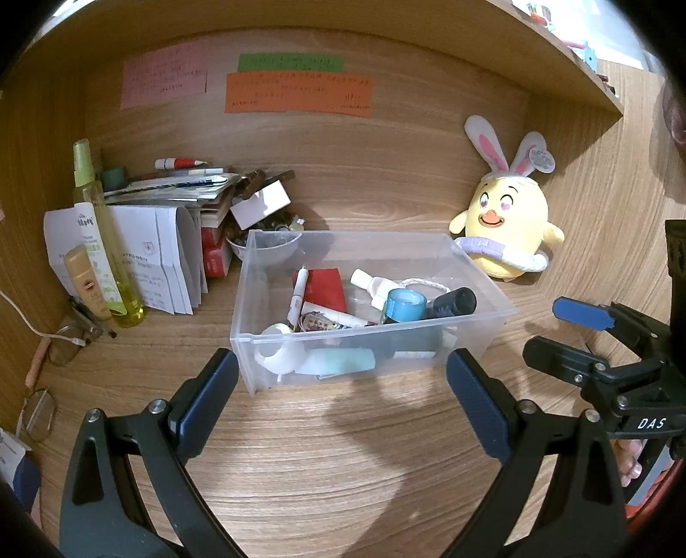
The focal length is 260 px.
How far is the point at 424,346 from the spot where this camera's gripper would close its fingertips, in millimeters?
115

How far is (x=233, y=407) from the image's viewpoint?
0.635ft

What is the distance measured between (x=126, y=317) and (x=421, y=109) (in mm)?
499

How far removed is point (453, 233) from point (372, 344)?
0.37m

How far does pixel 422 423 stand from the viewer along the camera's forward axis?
0.647 ft

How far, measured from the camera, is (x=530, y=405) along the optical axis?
0.06 metres

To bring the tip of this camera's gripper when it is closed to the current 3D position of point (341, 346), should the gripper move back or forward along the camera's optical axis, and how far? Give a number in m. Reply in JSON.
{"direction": "forward", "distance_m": 0.061}

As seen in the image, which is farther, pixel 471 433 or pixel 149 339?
pixel 149 339

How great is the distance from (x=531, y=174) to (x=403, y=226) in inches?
10.98

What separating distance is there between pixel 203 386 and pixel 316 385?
0.16 m

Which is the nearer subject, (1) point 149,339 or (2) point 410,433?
(2) point 410,433

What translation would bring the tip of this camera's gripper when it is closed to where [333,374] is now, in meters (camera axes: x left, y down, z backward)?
(0.008, 0.049, -0.087)

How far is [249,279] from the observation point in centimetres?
23.3

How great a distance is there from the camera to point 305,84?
0.29 metres

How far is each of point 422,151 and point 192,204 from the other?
13.62 inches

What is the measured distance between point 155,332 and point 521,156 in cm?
60.2

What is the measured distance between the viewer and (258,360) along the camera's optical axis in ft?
0.59

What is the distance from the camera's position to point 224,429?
174 millimetres

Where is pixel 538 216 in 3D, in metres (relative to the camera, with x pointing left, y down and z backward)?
(-0.298, -0.092, -0.312)

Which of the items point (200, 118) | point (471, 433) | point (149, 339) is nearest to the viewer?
point (471, 433)

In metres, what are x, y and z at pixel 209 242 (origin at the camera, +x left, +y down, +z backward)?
(0.161, -0.042, -0.286)

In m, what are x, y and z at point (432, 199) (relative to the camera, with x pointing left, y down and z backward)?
(-0.159, -0.138, -0.435)

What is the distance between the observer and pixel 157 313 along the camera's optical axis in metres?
0.27

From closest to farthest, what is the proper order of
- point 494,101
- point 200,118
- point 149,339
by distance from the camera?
point 149,339 < point 200,118 < point 494,101

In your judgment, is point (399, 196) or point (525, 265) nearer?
point (525, 265)

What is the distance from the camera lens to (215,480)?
136 millimetres

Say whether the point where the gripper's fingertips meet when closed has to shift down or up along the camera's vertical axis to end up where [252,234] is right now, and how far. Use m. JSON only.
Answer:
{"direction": "up", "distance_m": 0.082}
